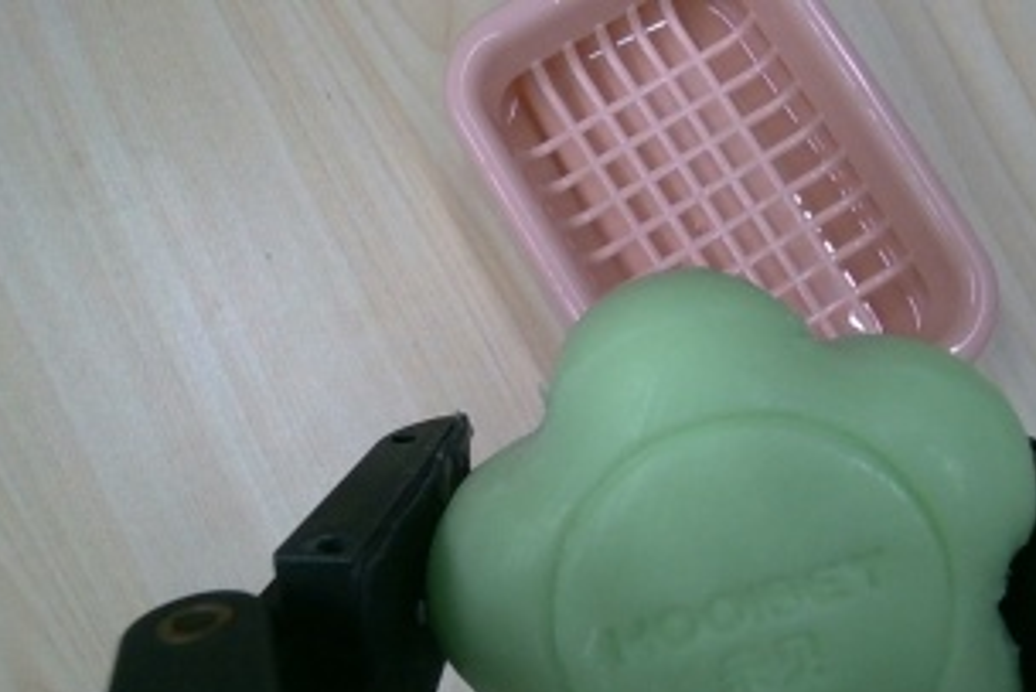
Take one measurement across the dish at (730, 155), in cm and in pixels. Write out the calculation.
Physical span ≈ 10.4 cm
Edges: (466, 140), (935, 181)
Span in the image = √((935 - 466)² + (181 - 140)²) = 471 px
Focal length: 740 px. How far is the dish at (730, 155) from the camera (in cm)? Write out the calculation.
Distance = focal length × physical span / span in the image = 740 × 10.4 / 471 = 16.3 cm
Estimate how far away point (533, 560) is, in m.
0.067
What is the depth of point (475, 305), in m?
0.193
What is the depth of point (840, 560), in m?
0.065
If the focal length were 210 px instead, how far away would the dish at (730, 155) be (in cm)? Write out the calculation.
Distance = focal length × physical span / span in the image = 210 × 10.4 / 471 = 4.6 cm
